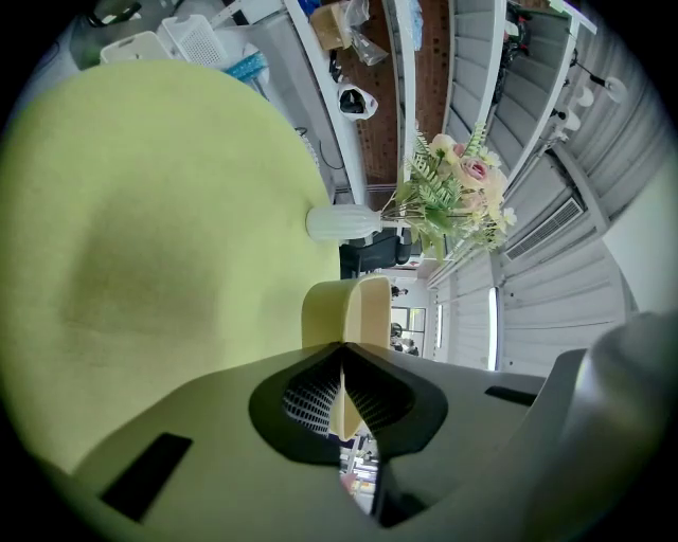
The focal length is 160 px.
how wide would u say the white ribbed vase is
Tell me briefly.
Answer: About 0.060 m, judging by the image.
So how long's the white ribbed vase? Tell me briefly.
Answer: Estimated 0.131 m.
